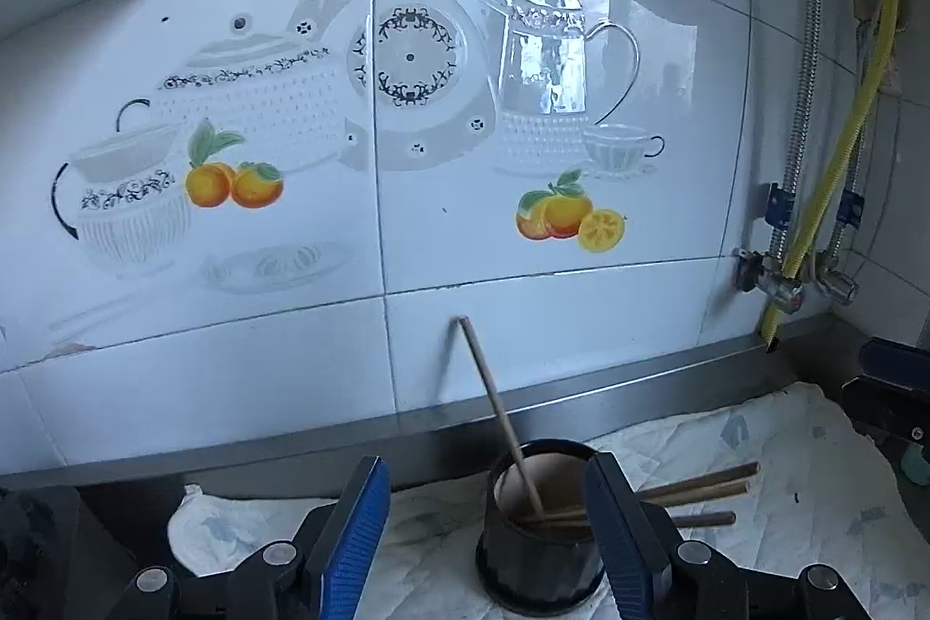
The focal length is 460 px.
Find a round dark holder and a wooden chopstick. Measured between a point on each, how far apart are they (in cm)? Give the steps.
Round dark holder: pixel (532, 571), depth: about 30.4 cm
Wooden chopstick: pixel (467, 325), depth: about 35.4 cm
Difference in the image plane: about 18.5 cm
Depth difference = 35.4 - 30.4 = 5.0 cm
Distance = sqrt(difference in the image plane^2 + depth difference^2) = sqrt(18.5^2 + 5.0^2) = 19.2 cm
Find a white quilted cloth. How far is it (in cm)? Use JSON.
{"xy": [822, 500], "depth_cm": 40.4}
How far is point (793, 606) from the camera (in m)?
0.062
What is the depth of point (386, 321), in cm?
33.3
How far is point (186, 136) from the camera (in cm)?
21.5
